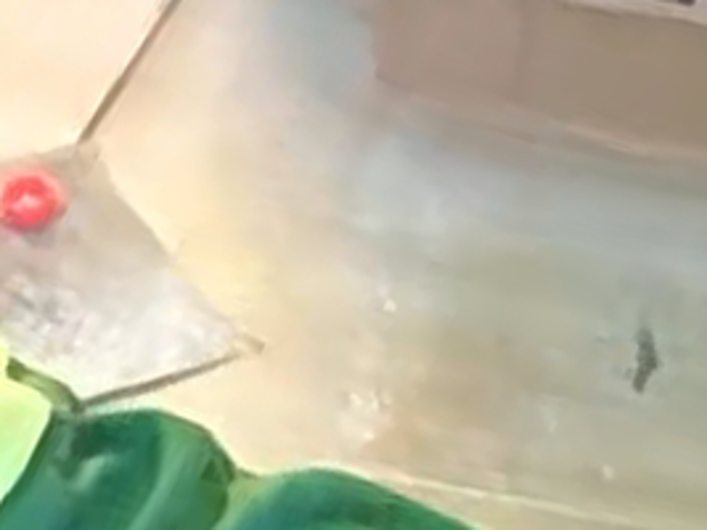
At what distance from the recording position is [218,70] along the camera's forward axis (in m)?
1.339

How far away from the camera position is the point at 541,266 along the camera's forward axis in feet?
3.847

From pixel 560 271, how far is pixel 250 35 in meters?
0.310

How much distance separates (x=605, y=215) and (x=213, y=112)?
30.6cm

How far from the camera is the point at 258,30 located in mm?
1329

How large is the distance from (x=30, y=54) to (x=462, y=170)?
40.4 cm

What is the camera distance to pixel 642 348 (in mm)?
1096

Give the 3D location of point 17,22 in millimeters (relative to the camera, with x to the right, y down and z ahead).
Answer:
(-258, -187, 1491)

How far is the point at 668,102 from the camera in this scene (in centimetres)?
113.6

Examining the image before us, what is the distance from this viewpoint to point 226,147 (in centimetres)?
132.9

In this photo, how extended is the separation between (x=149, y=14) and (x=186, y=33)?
0.050m

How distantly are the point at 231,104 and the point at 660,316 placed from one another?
1.163 ft

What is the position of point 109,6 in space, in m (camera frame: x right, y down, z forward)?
(-0.178, -0.190, 1.413)

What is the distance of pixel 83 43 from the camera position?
1.418 meters

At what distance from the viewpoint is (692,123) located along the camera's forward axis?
1133 millimetres

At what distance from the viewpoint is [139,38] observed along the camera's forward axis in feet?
4.561

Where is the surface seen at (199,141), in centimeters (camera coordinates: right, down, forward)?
(-10.7, -8.6, 134.2)
